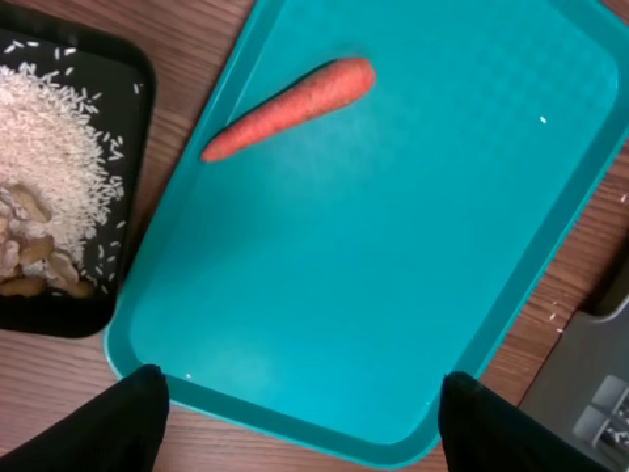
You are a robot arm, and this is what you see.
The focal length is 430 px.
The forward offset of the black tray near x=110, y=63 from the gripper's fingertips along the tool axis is 0.218 metres.
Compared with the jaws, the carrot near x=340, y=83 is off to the right.
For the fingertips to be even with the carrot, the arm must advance 0.220 metres.
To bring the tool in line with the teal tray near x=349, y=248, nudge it right.
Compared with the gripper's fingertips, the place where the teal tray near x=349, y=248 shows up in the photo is higher.
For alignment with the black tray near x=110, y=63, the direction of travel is left.
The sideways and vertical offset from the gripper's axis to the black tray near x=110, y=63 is 0.123 metres to the left and 0.053 metres up.
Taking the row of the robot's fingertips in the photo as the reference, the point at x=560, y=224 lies above it.
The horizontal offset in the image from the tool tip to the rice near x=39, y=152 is 0.166 metres to the left.
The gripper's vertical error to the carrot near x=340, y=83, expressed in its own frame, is 0.041 metres up.
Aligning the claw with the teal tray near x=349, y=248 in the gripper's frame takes 0.035 metres to the right and 0.083 metres down.
